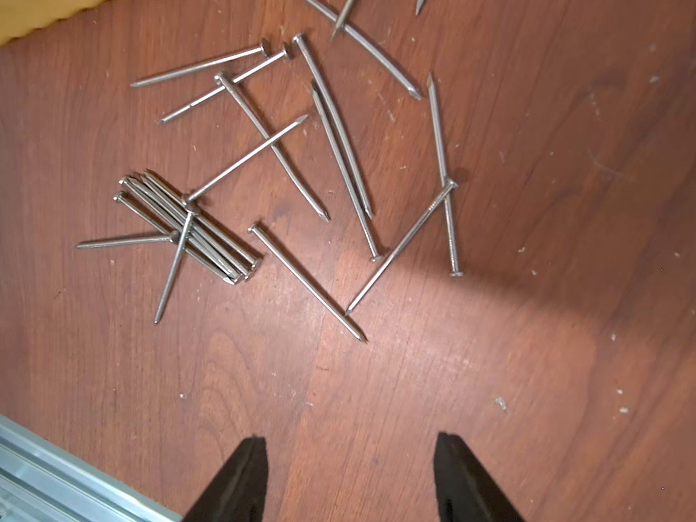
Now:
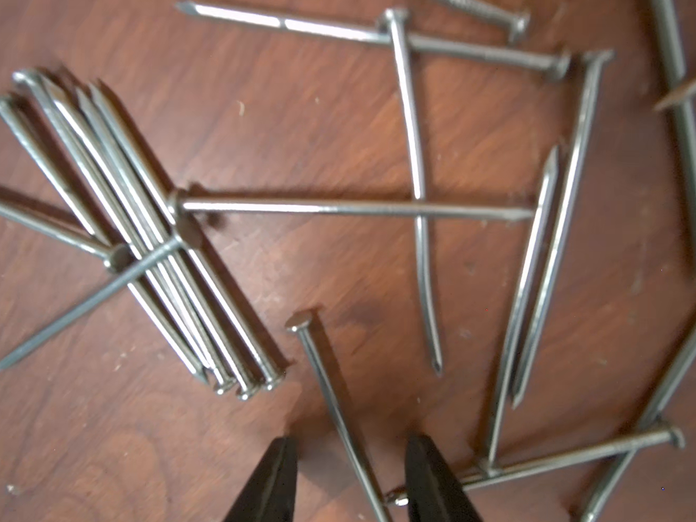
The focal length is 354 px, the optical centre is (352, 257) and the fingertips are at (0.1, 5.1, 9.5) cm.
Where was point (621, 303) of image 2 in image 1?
[391, 131]
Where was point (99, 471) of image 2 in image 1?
[212, 365]
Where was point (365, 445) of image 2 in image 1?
[319, 284]
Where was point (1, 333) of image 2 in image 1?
[151, 305]
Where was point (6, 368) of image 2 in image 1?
[158, 323]
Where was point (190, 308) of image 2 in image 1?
[211, 247]
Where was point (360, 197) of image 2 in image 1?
[250, 154]
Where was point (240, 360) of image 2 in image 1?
[240, 262]
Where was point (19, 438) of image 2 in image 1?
[175, 362]
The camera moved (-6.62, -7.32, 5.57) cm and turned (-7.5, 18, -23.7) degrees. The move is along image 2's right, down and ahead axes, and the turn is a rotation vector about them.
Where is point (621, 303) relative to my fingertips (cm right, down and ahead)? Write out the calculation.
Same point in image 1: (391, 131)
Lens distortion: small
Without the rotation = (391, 131) rotated by (7.5, -18, 23.7) degrees = (341, 83)
Shift in x = 341 - 621 = -280 px
Pixels from centre = 341 - 352 = -11 px
Depth = (focal length × move right - pixels from centre × move ahead) / shift = (354 × (-6.62) - (-11) × 5.57) / (-280) = (-2343.48 - (-61.27)) / (-280) = -2282.21 / (-280) = 8.2 cm
Right of the camera = (x - centre x) × depth / focal length = (621 - 352) × 8.2 / 354 = 6.2 cm
Down from the camera = (y - centre y) × depth / focal length = (303 - 257) × 8.2 / 354 = 1.1 cm
Offset = (right, down, depth) - fingertips = (6.2, 1.1, 8.2) - (0.1, 5.1, 9.5) = (6.1, -4.0, -1.3) cm
Between the fingers? no
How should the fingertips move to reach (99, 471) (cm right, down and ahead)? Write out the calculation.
Same point in image 1: (212, 365)
Lens distortion: small
Without the rotation = (212, 365) rotated by (7.5, -18, 23.7) degrees = (37, 232)
Shift in y = 232 - 471 = -239 px
Pixels from centre = 232 - 257 = -25 px
Depth = (focal length × move down - pixels from centre × move ahead) / shift = (354 × (-7.32) - (-25) × 5.57) / (-239) = (-2591.28 - (-139.25)) / (-239) = -2452.03 / (-239) = 10.3 cm
Right of the camera ≈ -7.4 cm
Down from the camera ≈ 5.8 cm
Offset = (right, down, depth) - fingertips = (-7.4, 5.8, 10.3) - (0.1, 5.1, 9.5) = (-7.5, 0.7, 0.8) cm
Between the fingers? no
